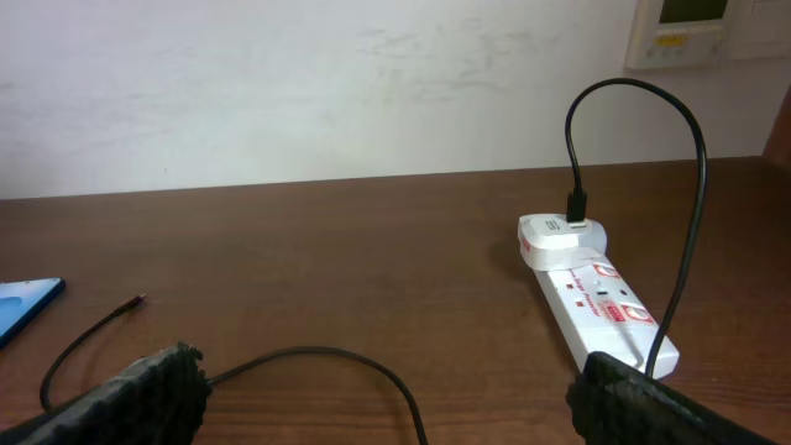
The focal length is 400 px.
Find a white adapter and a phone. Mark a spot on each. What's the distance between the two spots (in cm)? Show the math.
White adapter: pixel (606, 320), depth ≈ 29.6 cm
Phone: pixel (26, 296), depth ≈ 40.0 cm
Offset across the image ≈ 52.7 cm
Depth offset = 40.0 - 29.6 = 10.4 cm
Total distance = √(offset across the image² + depth offset²) = √(52.7² + 10.4²) = 53.7 cm
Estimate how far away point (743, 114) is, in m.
0.586
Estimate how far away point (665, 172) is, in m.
0.586
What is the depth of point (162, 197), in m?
0.617
